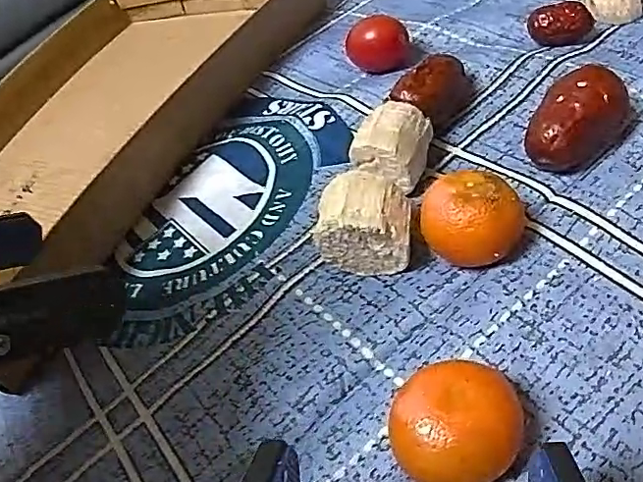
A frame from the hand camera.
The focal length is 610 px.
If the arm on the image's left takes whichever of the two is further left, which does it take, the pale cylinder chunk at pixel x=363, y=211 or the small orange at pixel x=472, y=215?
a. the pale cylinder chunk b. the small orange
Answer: a.
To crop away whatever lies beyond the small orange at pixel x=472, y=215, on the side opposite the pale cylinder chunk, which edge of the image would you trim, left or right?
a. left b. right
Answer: b.
